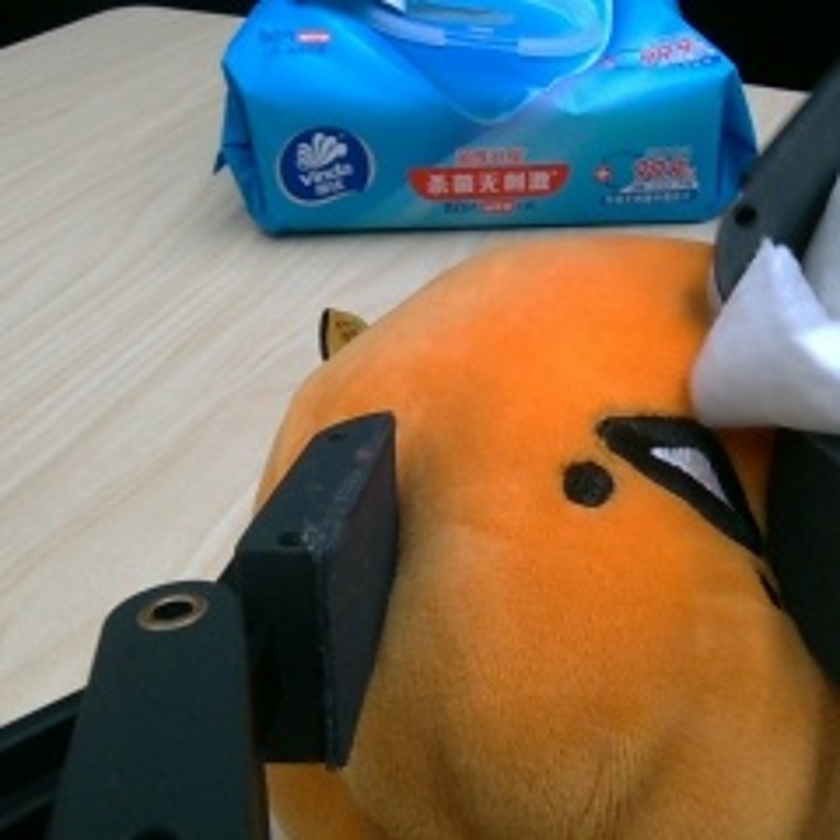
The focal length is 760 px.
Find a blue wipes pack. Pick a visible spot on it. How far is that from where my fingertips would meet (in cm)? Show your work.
Where the fingertips would meet: pixel (586, 464), depth: about 11.2 cm
Blue wipes pack: pixel (428, 113), depth: about 27.0 cm
Ahead = object depth - fingertip depth = 27.0 - 11.2 = 15.8 cm
Right of the fingertips: about -4.1 cm
Down from the fingertips: about -11.6 cm
Distance = sqrt(ahead^2 + right^2 + down^2) = sqrt(15.8^2 + (-4.1)^2 + (-11.6)^2) = 20.0 cm
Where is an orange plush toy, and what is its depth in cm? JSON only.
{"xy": [603, 701], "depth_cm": 9.0}
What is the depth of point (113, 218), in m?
0.317
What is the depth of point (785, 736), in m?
0.079
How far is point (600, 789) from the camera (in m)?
0.086
